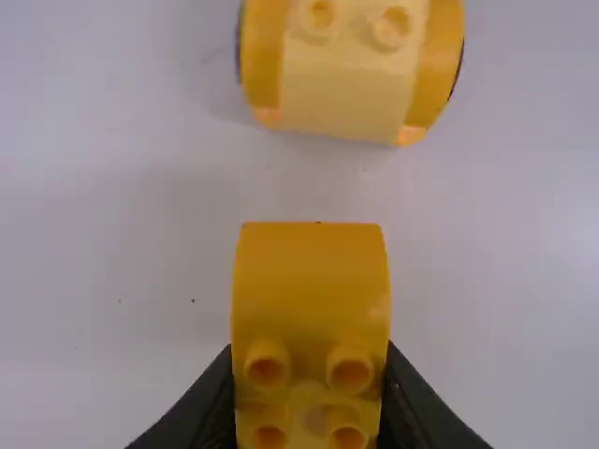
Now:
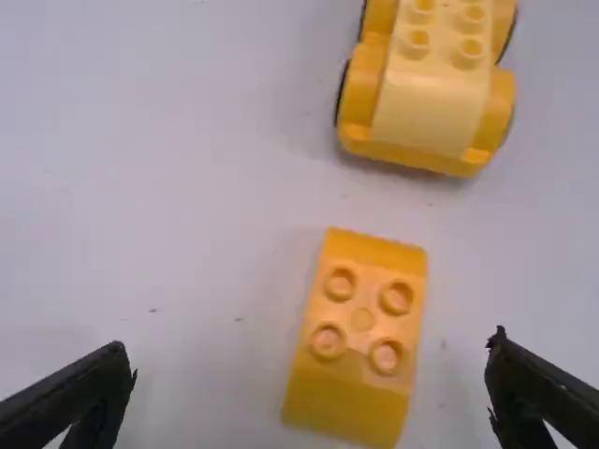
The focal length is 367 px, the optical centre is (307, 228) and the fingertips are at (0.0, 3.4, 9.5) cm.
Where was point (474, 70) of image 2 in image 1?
[398, 52]
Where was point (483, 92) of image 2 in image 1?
[411, 71]
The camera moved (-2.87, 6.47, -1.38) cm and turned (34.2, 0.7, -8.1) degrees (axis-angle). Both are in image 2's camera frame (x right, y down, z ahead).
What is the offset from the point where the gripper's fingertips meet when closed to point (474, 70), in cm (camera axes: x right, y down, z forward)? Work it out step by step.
In image 1: (398, 52)
Lens distortion: small
Without the rotation = (398, 52) rotated by (-34.2, -0.7, 8.1) degrees = (393, 296)
Shift in y = 296 − 70 = 226 px
Pixels from centre = 296 − 228 = 68 px
Depth = (focal length × move down − pixels from centre × move ahead) ÷ shift = (367 × 6.47 − 68 × (-1.38)) ÷ 226 = (2374.49 − (-93.84)) ÷ 226 = 2468.33 ÷ 226 = 10.9 cm
Right of the camera = (x − centre x) × depth ÷ focal length = (474 − 307) × 10.9 ÷ 367 = 5.0 cm
Down from the camera = (y − centre y) × depth ÷ focal length = (70 − 228) × 10.9 ÷ 367 = -4.7 cm
Offset = (right, down, depth) − fingertips = (5.0, -4.7, 10.9) − (0.0, 3.4, 9.5) = (5.0, -8.1, 1.4) cm
Would closing now pinch that exact spot? no
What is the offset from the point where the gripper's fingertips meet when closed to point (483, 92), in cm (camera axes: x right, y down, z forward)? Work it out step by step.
In image 1: (411, 71)
Lens distortion: small
Without the rotation = (411, 71) rotated by (-34.2, -0.7, 8.1) degrees = (405, 314)
Shift in y = 314 − 92 = 222 px
Pixels from centre = 314 − 228 = 86 px
Depth = (focal length × move down − pixels from centre × move ahead) ÷ shift = (367 × 6.47 − 86 × (-1.38)) ÷ 222 = (2374.49 − (-118.68)) ÷ 222 = 2493.17 ÷ 222 = 11.2 cm
Right of the camera = (x − centre x) × depth ÷ focal length = (483 − 307) × 11.2 ÷ 367 = 5.4 cm
Down from the camera = (y − centre y) × depth ÷ focal length = (92 − 228) × 11.2 ÷ 367 = -4.2 cm
Offset = (right, down, depth) − fingertips = (5.4, -4.2, 11.2) − (0.0, 3.4, 9.5) = (5.4, -7.6, 1.7) cm
Would closing now pinch that exact spot? no
